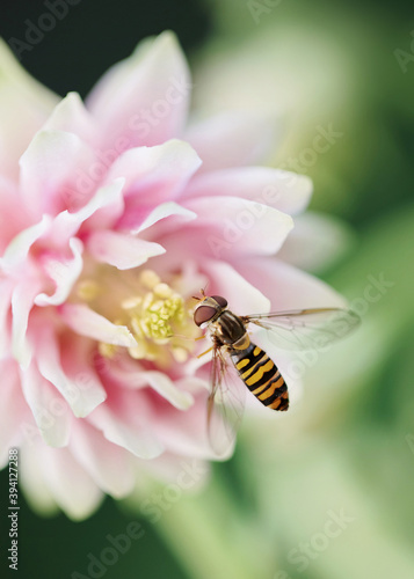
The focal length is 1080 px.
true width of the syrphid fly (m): 0.013
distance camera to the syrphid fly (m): 0.084
